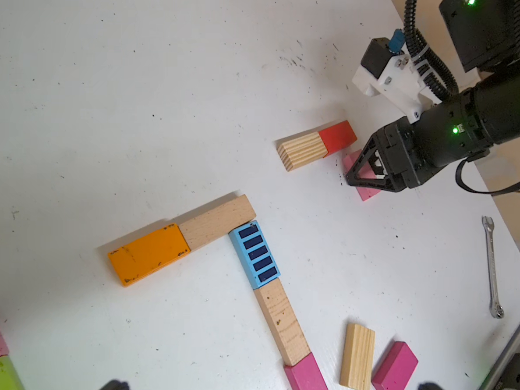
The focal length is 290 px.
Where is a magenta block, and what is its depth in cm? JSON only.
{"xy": [390, 380], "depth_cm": 31.7}
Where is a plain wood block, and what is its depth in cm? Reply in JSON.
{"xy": [271, 296], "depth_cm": 28.0}
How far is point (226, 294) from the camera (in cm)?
27.4
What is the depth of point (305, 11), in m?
0.443
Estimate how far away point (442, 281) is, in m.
0.419
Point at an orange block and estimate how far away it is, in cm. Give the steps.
Location: (136, 259)
Opposite edges: (141, 238), (157, 270)
Apparent span = √((157 − 141)² + (270 − 238)²) = 36 px
True span ≈ 2.8 cm
Distance = focal length × true span / apparent span = 290 × 2.8 / 36 = 22.6 cm
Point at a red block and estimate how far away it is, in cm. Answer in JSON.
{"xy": [338, 137], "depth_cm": 38.1}
